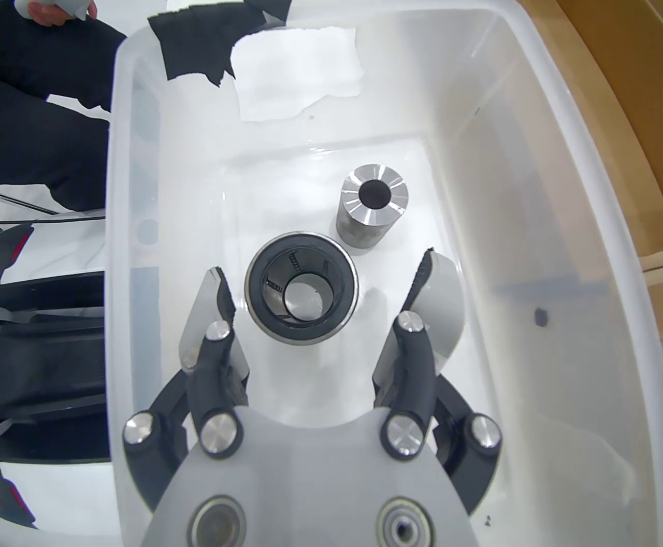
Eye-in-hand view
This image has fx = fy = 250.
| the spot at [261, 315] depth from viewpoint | 4.3 inches |
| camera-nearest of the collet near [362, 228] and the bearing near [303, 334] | the bearing |
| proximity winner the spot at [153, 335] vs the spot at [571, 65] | the spot at [153, 335] |
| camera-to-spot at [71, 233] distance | 16.7 inches |
